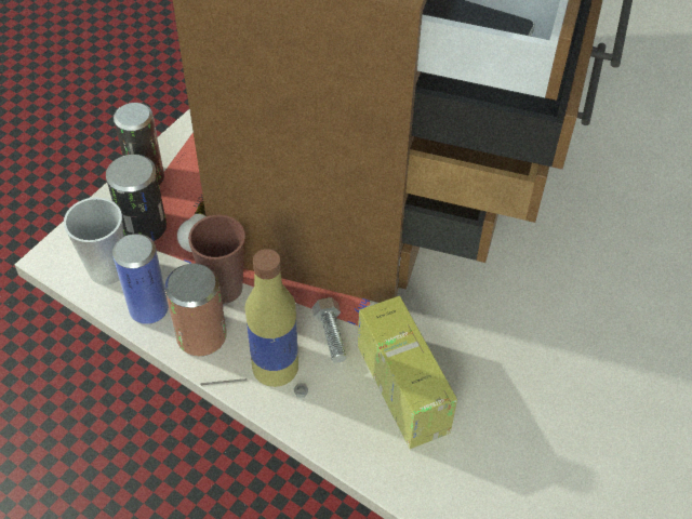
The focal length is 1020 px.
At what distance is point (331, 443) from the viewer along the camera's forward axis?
1.252 meters

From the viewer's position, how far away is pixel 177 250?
1.427 m

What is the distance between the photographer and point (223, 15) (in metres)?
1.050

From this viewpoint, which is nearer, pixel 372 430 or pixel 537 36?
pixel 537 36

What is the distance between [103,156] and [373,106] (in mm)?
1427

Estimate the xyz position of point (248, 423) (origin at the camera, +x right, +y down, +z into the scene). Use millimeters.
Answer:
(-123, 206, 1283)

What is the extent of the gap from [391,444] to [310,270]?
0.860ft

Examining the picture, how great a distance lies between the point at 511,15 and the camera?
1.100m

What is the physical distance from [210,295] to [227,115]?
0.727 feet

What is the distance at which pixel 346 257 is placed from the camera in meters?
1.319

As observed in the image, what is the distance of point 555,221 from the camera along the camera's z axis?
57.76 inches

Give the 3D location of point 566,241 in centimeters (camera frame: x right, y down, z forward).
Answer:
(31.2, -2.5, 144.5)

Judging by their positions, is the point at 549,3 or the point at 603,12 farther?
the point at 603,12

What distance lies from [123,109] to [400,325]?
494 mm

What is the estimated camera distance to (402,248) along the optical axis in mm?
1314

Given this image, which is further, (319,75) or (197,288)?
(197,288)

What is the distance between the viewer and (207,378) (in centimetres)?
130.5
